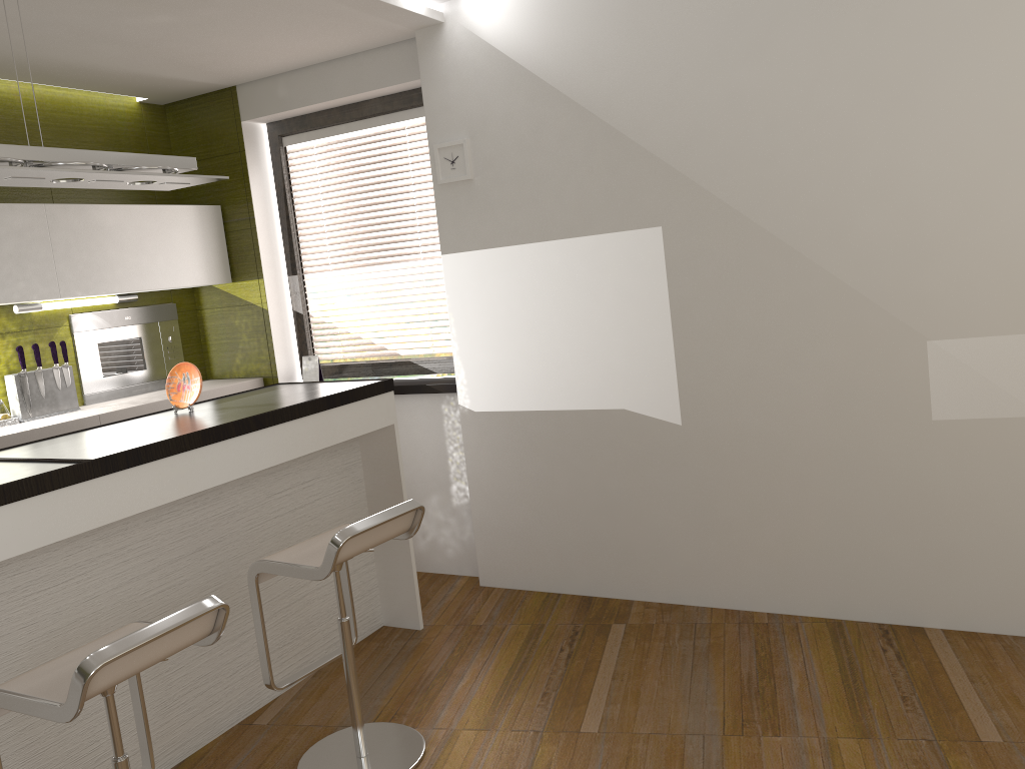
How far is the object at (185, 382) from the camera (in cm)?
347.1
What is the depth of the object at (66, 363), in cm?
429.6
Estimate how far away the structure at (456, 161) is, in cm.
407.9
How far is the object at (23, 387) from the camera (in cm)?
411.4
